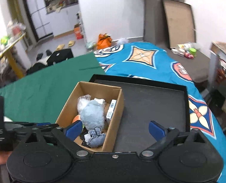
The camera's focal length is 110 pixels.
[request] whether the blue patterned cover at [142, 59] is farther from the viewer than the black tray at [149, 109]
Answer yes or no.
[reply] Yes.
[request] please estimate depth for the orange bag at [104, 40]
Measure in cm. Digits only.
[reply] 136.5
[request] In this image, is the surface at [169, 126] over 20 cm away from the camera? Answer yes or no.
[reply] Yes.
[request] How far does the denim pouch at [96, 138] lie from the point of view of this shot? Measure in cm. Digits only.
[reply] 28.1
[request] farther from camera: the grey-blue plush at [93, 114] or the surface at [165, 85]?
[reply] surface at [165, 85]
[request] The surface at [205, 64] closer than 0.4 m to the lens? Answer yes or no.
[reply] No.
